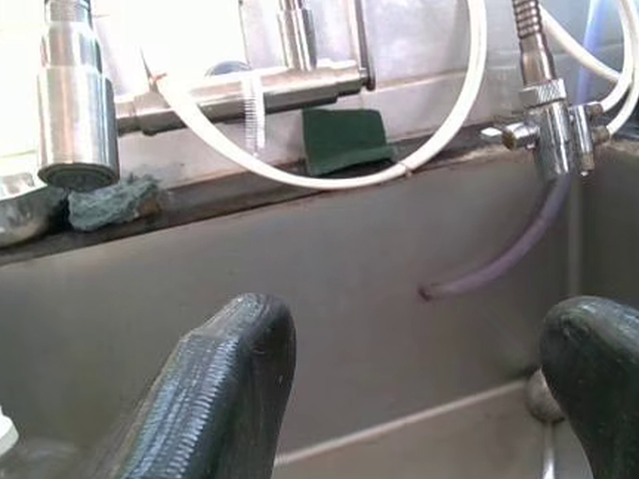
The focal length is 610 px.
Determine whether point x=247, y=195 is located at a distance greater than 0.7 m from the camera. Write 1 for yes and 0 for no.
0
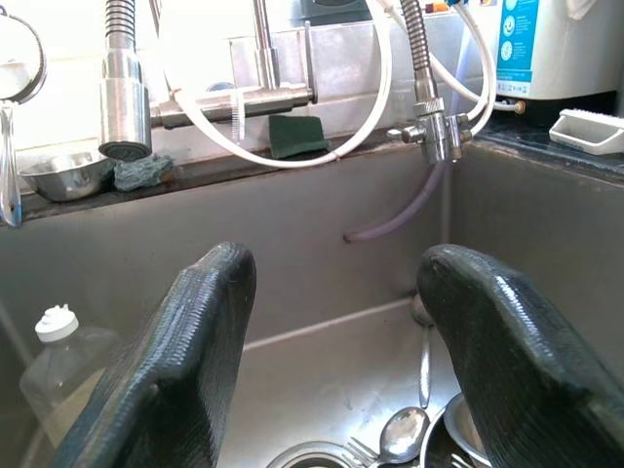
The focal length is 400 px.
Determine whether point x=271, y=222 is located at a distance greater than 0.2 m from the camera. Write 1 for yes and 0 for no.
1
